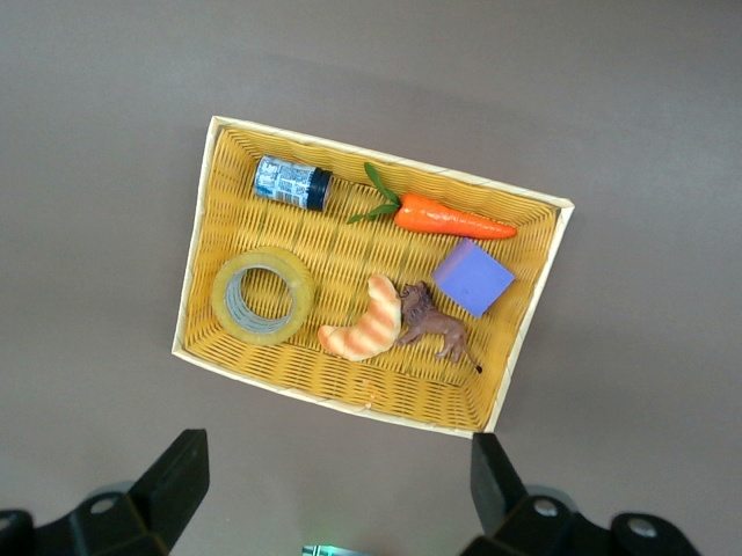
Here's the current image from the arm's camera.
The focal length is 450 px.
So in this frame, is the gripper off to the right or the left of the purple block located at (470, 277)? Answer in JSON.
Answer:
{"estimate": "left"}
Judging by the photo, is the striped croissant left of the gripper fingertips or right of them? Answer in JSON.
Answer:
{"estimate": "right"}
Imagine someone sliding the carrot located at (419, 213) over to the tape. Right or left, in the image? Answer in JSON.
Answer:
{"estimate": "left"}
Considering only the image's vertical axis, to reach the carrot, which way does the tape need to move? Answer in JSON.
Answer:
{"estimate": "up"}
